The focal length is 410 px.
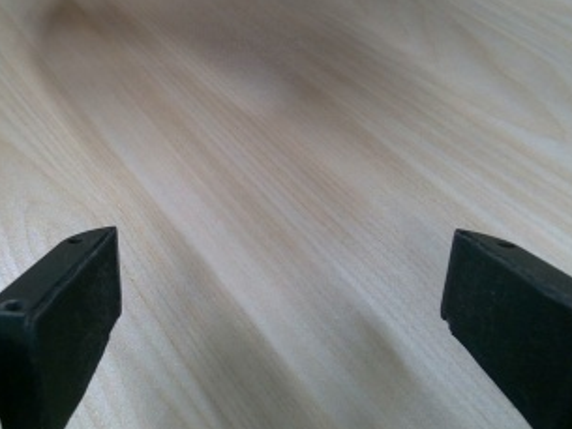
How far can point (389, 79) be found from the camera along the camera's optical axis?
172mm

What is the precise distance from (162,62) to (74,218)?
7.9 cm

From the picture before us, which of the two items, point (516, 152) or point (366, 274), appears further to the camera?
point (516, 152)

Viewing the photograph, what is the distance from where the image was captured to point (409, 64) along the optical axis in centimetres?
17.6

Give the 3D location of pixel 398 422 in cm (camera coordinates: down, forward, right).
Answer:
(5.8, 11.7, 3.1)

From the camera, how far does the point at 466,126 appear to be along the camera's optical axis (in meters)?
0.163

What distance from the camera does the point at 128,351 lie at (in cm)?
12.1

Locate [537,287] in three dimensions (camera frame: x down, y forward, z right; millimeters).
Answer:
(12, 73, 42)

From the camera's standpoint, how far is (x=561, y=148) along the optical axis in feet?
0.523

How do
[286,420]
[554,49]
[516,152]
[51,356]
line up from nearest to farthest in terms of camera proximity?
[51,356]
[286,420]
[516,152]
[554,49]

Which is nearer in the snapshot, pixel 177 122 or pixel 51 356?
pixel 51 356

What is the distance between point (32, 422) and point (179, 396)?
0.201 feet

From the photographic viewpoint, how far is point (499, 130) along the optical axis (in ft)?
0.533

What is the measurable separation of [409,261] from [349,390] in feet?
0.149

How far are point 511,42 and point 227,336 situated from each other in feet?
0.551

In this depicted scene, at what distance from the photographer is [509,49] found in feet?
0.593

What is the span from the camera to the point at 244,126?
16.0cm

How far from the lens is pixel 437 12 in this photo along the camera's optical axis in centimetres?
19.0

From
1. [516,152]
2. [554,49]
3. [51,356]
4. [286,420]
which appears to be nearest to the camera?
[51,356]

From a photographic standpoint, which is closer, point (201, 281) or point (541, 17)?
point (201, 281)

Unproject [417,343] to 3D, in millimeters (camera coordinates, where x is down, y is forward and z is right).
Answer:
(39, 127, 39)

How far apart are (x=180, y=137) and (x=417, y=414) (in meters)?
0.123
